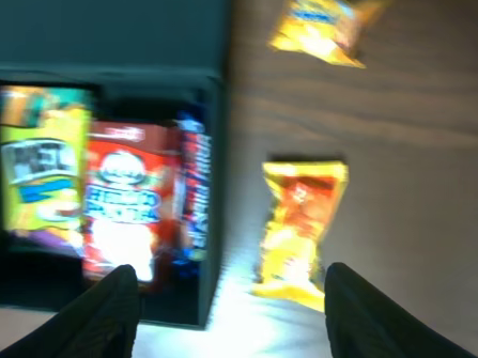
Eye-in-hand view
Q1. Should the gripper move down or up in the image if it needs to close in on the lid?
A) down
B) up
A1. B)

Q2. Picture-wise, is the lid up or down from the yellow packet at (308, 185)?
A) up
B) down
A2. A)

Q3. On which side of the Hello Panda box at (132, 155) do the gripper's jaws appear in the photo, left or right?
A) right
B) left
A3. A)

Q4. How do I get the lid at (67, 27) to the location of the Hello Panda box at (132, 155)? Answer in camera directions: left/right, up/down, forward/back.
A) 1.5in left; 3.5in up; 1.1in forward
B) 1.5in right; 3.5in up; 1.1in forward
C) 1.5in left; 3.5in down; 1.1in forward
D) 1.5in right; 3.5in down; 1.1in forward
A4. D)

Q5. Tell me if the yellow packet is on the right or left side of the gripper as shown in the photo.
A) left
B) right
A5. B)

